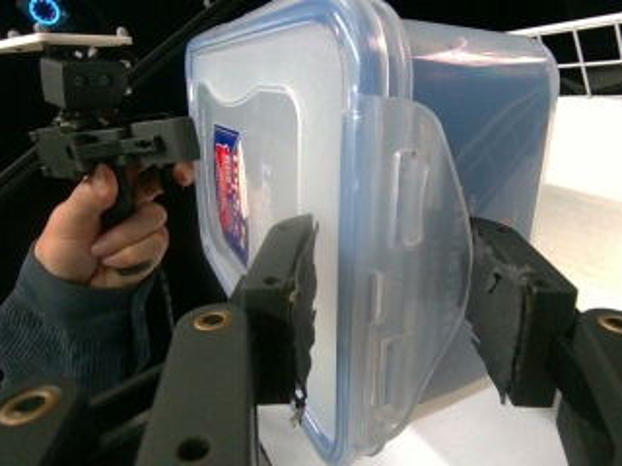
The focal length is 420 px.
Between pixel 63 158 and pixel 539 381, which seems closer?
pixel 539 381

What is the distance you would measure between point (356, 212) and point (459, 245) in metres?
0.029

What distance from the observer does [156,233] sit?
1.030 feet

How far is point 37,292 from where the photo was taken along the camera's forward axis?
0.330m

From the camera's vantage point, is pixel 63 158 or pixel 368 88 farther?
pixel 63 158

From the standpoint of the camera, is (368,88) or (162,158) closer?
(368,88)

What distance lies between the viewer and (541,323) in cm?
7.0

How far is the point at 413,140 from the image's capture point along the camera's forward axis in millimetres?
87

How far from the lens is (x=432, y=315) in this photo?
0.328 feet

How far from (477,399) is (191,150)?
330 mm

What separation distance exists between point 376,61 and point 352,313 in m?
0.053

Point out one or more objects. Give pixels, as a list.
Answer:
- container (306, 146)

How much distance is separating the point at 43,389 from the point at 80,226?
25.1 centimetres

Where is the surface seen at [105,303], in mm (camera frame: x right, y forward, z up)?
(-159, 344, -55)

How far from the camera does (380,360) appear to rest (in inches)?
3.76

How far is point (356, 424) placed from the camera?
0.098 meters

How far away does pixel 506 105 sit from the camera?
0.118 m

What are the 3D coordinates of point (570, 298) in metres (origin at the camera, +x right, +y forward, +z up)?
(0.045, 0.069, -0.011)
